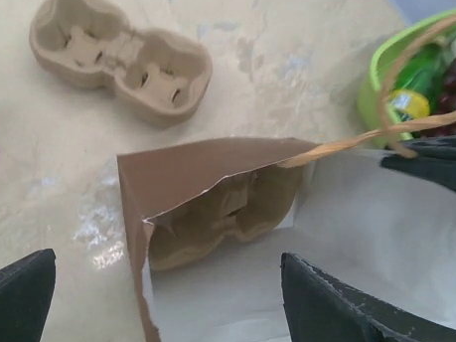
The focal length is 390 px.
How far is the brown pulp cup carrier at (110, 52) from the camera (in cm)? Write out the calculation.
Physical size ≈ 21.6 cm
Endpoints: (34, 17), (203, 96)
Apparent size = √((203 − 34)² + (96 − 17)²) = 187 px
Distance from the camera = focal length × physical size ÷ apparent size = 390 × 21.6 ÷ 187 = 45.0 cm
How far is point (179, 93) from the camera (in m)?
0.487
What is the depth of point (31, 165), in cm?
47.2
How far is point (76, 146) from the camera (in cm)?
48.8
